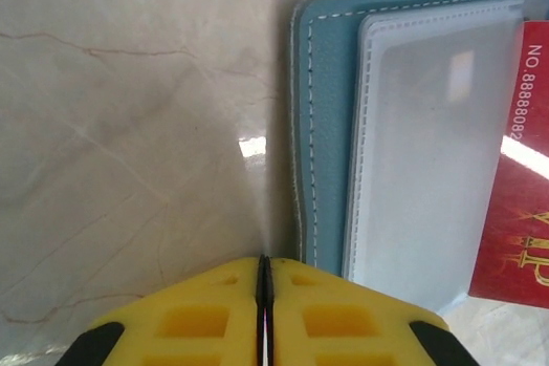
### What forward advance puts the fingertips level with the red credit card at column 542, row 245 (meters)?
about 0.02m

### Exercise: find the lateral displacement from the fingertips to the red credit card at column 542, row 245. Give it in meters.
right: 0.08m

